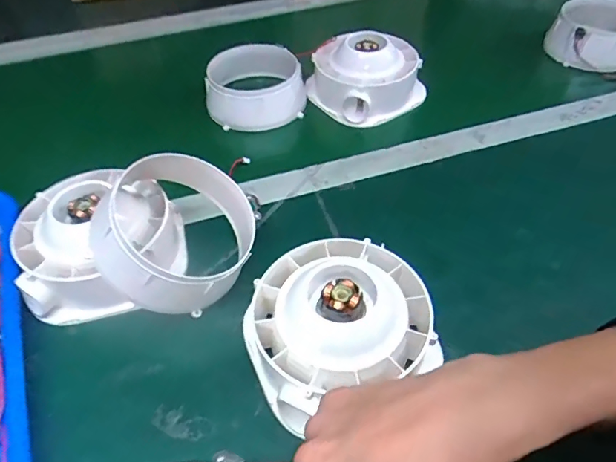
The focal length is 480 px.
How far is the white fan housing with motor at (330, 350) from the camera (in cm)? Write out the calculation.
Opposite edges: (254, 370), (423, 282)
True size ~ 14.2 cm
Apparent size = sqrt((423 - 254)**2 + (370 - 282)**2) = 191 px
Distance from the camera = focal length * true size / apparent size = 480 * 14.2 / 191 = 35.7 cm
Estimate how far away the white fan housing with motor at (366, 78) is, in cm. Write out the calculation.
Opposite edges: (305, 88), (426, 88)
True size ~ 15.6 cm
Apparent size = 426 - 305 = 121 px
Distance from the camera = focal length * true size / apparent size = 480 * 15.6 / 121 = 61.9 cm
